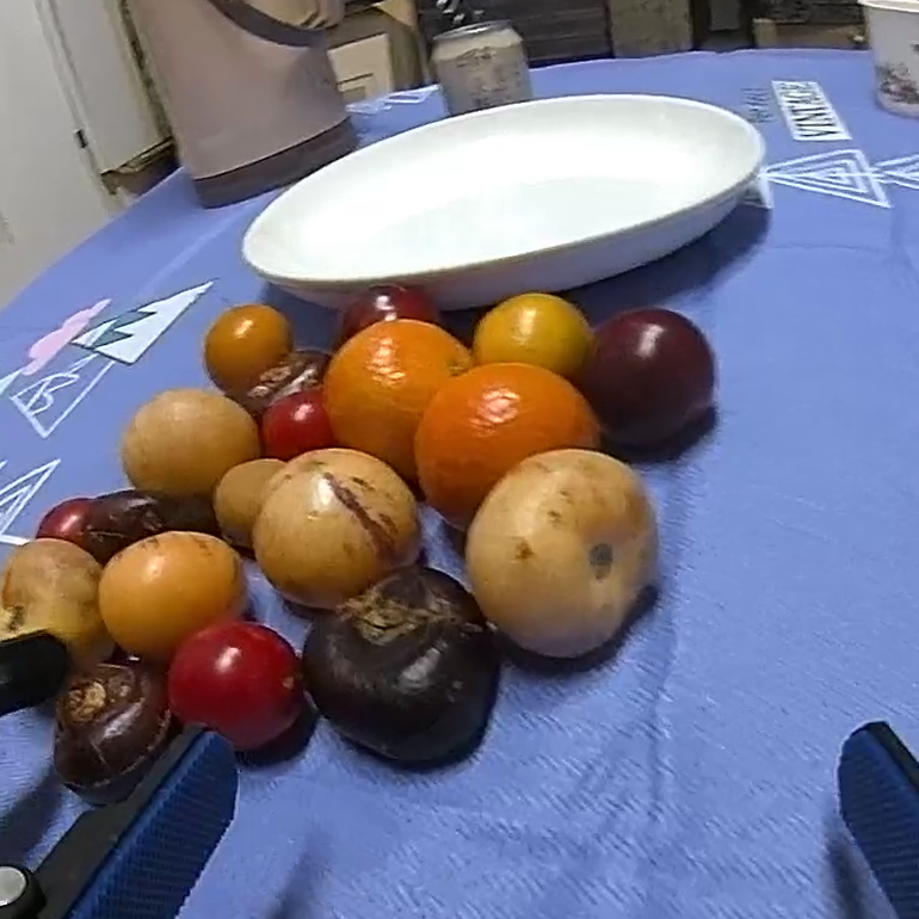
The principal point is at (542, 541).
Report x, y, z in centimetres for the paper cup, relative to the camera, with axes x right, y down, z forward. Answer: 25.9, -33.5, 36.7
